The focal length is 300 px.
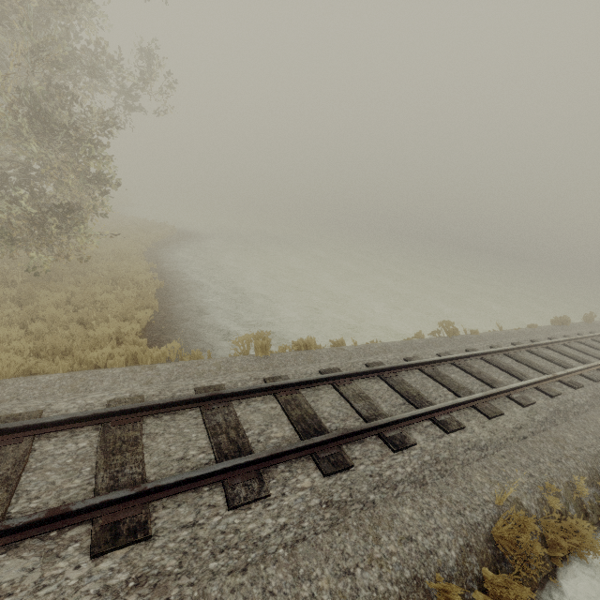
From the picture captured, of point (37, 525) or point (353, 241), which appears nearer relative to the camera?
point (37, 525)

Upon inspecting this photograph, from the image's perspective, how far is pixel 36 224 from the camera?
9.07m

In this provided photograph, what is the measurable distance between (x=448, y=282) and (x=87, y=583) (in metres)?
30.6

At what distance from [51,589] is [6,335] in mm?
6156

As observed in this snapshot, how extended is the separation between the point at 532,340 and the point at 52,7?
64.0ft

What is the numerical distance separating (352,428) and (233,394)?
2.21 meters

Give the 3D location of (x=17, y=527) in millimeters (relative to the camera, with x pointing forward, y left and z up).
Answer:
(2990, 2817, -2266)

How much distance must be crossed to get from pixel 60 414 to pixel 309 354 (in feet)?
17.4

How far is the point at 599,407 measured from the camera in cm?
802

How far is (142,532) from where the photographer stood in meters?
3.26

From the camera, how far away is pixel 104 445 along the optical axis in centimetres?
420

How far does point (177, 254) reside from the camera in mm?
19062

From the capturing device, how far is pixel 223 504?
3752 millimetres

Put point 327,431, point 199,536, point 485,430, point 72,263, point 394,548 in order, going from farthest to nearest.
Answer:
point 72,263 → point 485,430 → point 327,431 → point 394,548 → point 199,536

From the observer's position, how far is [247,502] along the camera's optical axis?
3.79 metres

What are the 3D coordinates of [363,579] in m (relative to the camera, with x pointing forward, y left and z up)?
(3.37, -0.71, -3.14)

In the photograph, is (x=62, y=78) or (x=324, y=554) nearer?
(x=324, y=554)

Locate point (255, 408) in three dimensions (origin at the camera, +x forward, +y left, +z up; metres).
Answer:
(5.53, 0.82, -2.00)

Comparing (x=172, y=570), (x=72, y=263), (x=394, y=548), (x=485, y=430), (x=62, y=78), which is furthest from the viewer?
(x=72, y=263)

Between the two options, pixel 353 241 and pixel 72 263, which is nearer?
pixel 72 263
